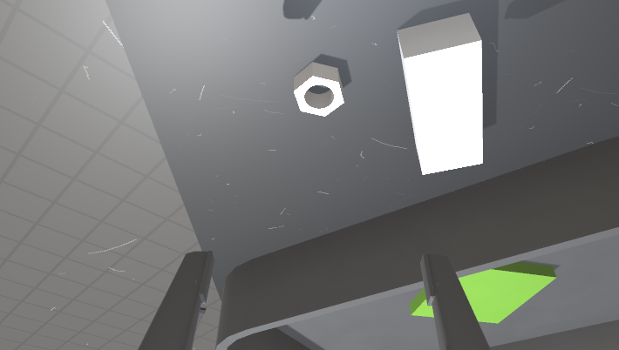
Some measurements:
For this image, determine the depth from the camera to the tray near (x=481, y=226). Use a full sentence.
The distance from the camera to the tray near (x=481, y=226) comes out to 233 mm.

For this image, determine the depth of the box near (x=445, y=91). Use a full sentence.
The distance from the camera to the box near (x=445, y=91) comes out to 177 mm.

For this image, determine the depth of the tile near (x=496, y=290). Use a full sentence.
The distance from the camera to the tile near (x=496, y=290) comes out to 319 mm.

